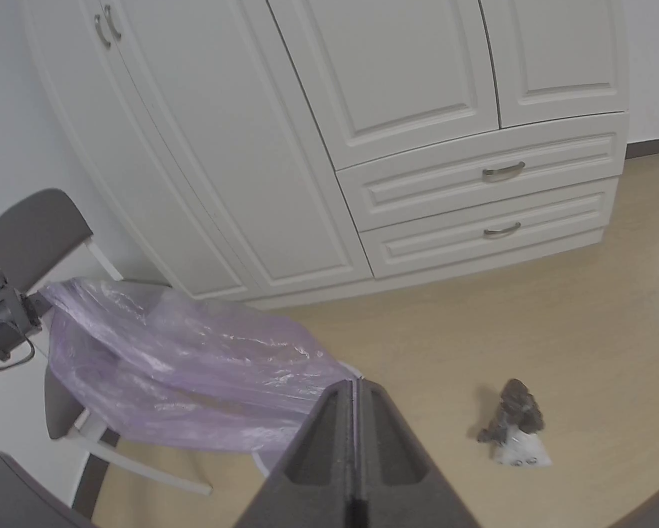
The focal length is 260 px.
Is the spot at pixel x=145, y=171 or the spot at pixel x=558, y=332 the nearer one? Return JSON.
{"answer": "spot at pixel x=558, y=332"}

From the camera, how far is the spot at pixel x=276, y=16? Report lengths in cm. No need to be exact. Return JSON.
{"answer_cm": 38}

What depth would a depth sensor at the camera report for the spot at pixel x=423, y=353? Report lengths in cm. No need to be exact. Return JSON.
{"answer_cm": 64}

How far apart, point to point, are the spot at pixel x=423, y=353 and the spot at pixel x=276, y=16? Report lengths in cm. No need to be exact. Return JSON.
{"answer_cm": 85}

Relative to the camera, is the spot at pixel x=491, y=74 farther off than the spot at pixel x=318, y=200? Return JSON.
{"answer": false}

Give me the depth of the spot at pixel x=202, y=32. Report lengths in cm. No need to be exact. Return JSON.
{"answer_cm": 41}

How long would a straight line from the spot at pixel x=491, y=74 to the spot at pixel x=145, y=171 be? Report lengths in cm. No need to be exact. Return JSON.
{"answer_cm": 92}

